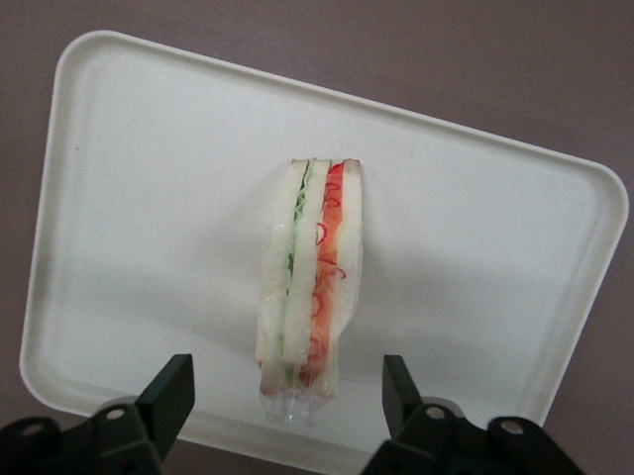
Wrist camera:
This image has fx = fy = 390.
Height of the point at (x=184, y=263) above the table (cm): 0.0
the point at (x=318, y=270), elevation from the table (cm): 7.7
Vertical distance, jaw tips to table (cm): 11.2
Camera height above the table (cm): 26.4
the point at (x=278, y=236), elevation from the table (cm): 6.7
